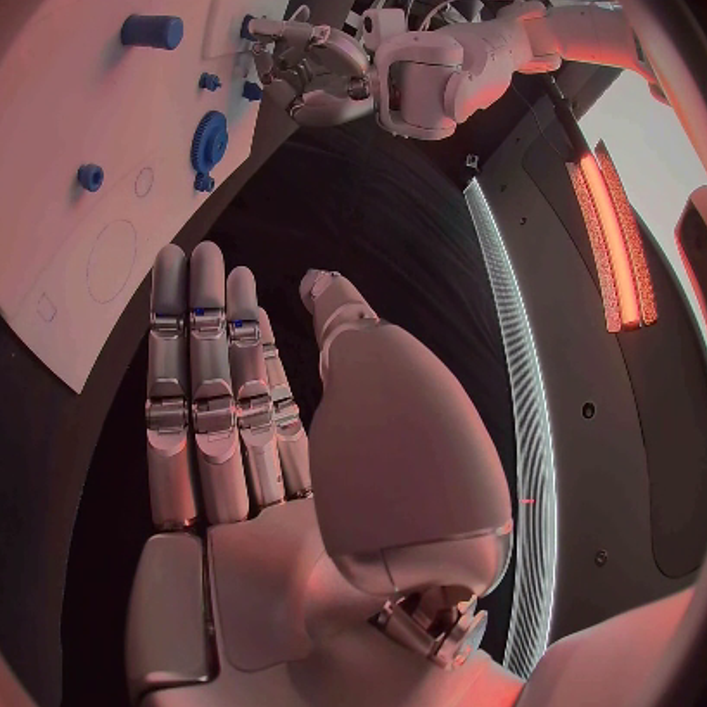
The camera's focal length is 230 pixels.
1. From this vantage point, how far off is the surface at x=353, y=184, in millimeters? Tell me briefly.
The z-distance from the camera to the surface at x=353, y=184 is 1279mm.
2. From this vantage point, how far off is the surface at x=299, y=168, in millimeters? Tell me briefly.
The z-distance from the camera to the surface at x=299, y=168 is 1084mm.
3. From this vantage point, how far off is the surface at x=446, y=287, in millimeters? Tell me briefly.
The z-distance from the camera to the surface at x=446, y=287 is 1380mm.
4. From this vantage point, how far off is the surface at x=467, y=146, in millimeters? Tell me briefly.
The z-distance from the camera to the surface at x=467, y=146 is 2357mm.
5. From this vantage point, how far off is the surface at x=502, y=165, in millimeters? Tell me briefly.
The z-distance from the camera to the surface at x=502, y=165 is 2179mm.
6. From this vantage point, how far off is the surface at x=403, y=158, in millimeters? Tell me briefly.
The z-distance from the camera to the surface at x=403, y=158 is 1988mm.
